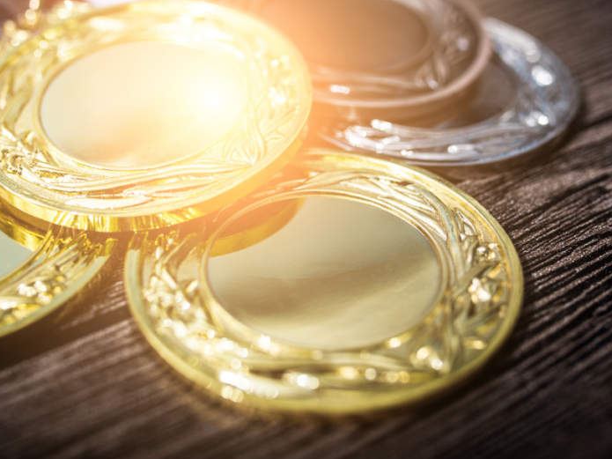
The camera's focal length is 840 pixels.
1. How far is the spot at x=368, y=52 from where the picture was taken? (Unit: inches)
8.0 in.
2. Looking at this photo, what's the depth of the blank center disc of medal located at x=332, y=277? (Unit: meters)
0.151 m.
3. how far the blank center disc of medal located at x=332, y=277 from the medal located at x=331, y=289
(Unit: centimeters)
0.3 cm.
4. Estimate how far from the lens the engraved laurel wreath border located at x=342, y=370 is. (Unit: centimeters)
13.7 cm.
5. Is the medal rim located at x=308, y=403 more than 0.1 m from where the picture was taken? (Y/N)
Y.
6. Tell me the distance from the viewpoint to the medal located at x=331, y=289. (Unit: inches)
5.9 in.
